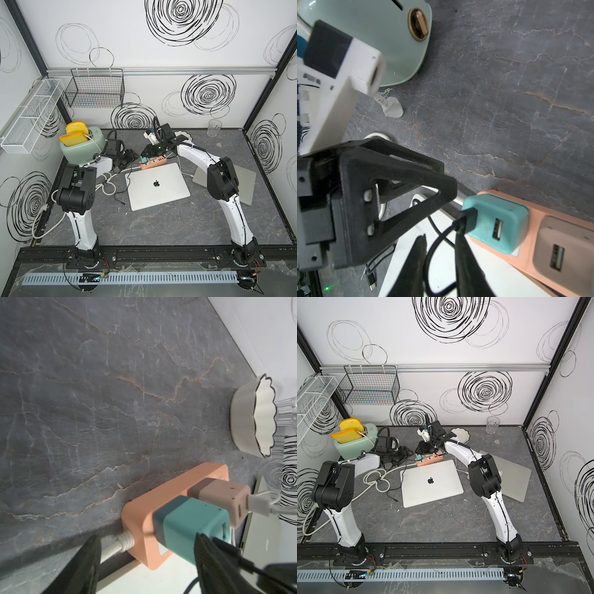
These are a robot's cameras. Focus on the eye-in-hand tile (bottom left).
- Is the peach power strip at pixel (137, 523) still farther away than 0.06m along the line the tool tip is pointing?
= No.
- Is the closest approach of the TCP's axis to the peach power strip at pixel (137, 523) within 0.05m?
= Yes.
